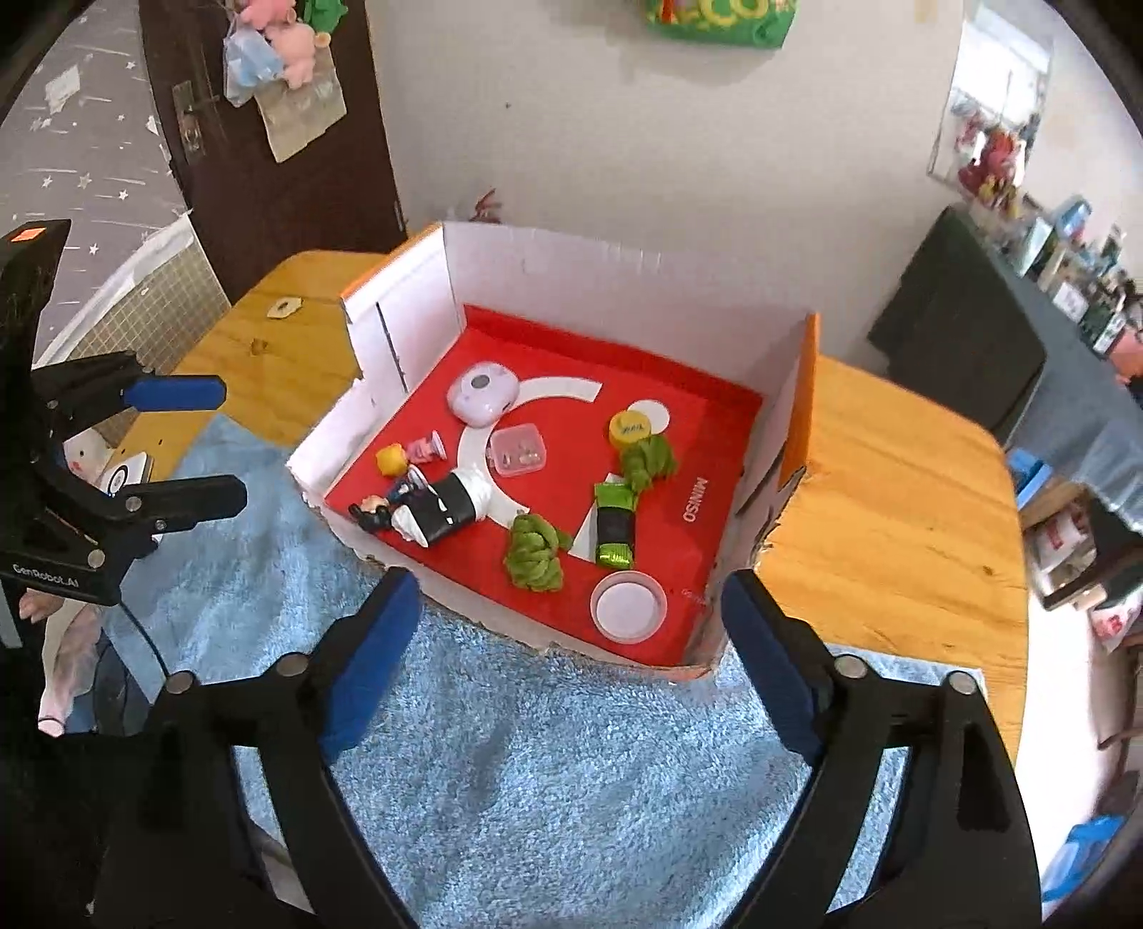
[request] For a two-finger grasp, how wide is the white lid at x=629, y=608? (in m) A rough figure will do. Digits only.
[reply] 0.04
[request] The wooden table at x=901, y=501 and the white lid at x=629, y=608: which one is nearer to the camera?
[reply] white lid
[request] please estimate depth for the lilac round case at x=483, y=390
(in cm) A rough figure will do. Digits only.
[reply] 30
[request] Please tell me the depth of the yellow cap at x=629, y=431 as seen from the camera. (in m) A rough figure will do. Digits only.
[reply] 0.29
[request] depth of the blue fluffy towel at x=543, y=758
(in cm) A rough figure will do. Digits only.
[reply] 19
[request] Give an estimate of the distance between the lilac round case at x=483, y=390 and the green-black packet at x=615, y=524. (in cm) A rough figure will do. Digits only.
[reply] 13
